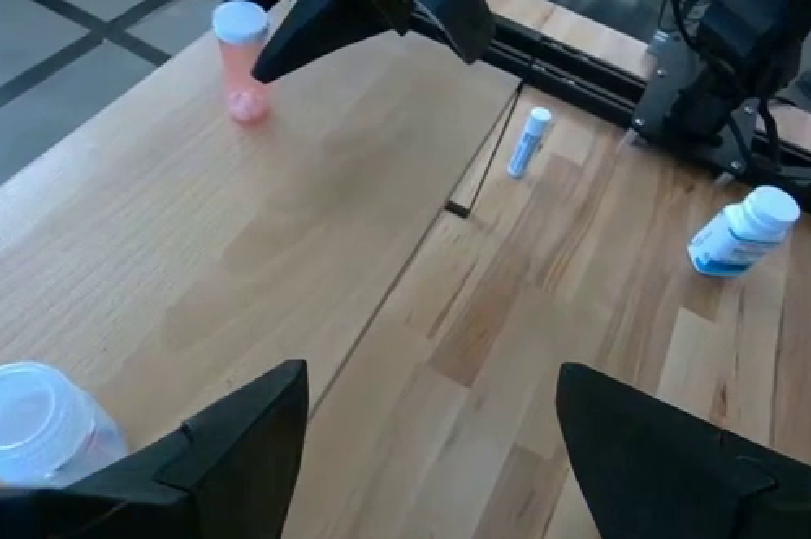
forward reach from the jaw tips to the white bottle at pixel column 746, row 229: 13 inches
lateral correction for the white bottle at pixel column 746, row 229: right
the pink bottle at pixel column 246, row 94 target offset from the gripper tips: 4 inches left, 2 inches up, 9 inches forward
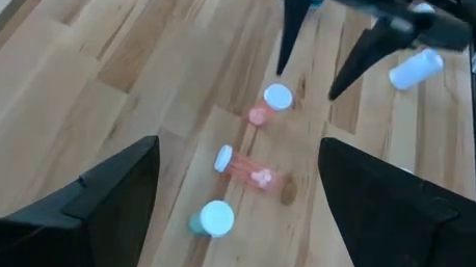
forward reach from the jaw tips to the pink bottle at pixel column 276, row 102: 8 inches
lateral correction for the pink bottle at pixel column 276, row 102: right
